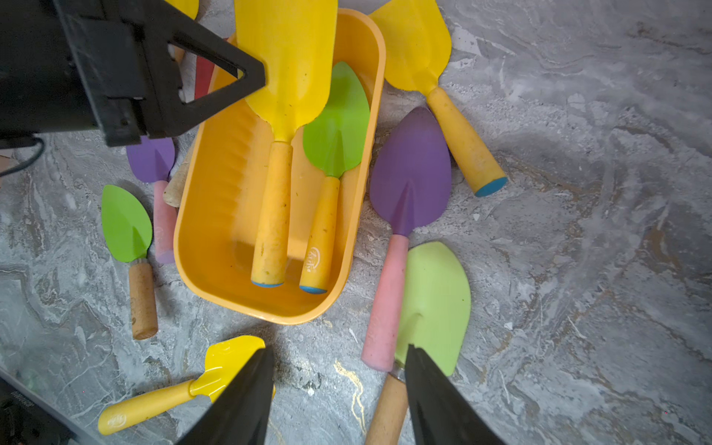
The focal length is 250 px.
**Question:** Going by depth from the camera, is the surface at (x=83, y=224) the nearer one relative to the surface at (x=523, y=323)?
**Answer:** nope

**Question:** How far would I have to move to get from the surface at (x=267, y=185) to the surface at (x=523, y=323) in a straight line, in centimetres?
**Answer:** The straight-line distance between the surface at (x=267, y=185) and the surface at (x=523, y=323) is 23.2 cm.

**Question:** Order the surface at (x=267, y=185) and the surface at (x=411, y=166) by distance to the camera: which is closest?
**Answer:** Between the surface at (x=267, y=185) and the surface at (x=411, y=166), the one that comes first in depth is the surface at (x=267, y=185).

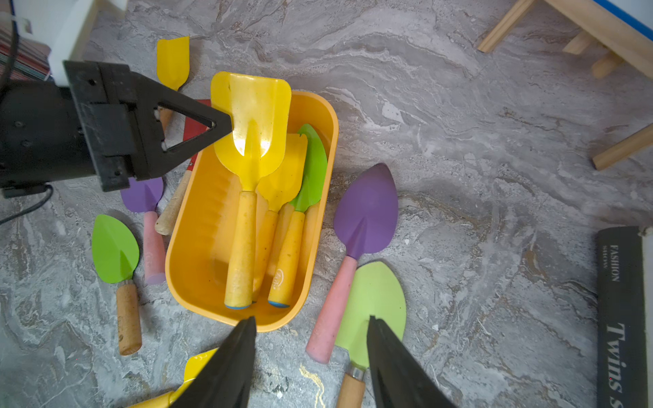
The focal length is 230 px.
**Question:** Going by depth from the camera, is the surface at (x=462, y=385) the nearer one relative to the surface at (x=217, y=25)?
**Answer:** yep

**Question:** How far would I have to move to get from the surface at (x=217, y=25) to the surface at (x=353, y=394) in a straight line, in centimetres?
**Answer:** The straight-line distance between the surface at (x=217, y=25) and the surface at (x=353, y=394) is 57.2 cm.

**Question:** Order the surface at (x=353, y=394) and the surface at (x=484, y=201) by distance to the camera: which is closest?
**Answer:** Between the surface at (x=353, y=394) and the surface at (x=484, y=201), the one that comes first in depth is the surface at (x=353, y=394).

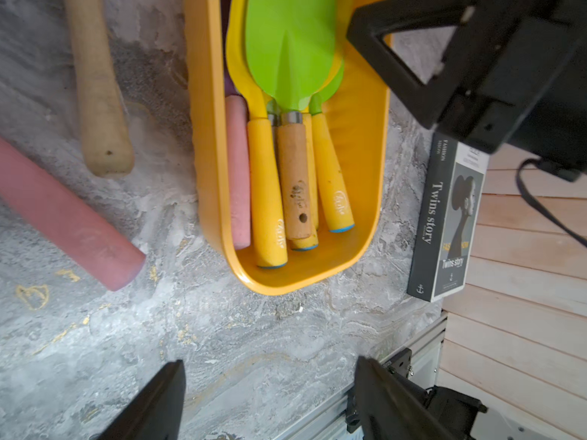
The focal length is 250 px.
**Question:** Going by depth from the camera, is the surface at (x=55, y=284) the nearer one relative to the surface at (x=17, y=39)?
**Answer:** nope

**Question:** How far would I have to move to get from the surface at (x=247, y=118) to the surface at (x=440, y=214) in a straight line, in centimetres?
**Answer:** The straight-line distance between the surface at (x=247, y=118) and the surface at (x=440, y=214) is 38.2 cm.

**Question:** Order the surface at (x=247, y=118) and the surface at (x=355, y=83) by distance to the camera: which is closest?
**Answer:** Between the surface at (x=247, y=118) and the surface at (x=355, y=83), the one that comes first in depth is the surface at (x=247, y=118).

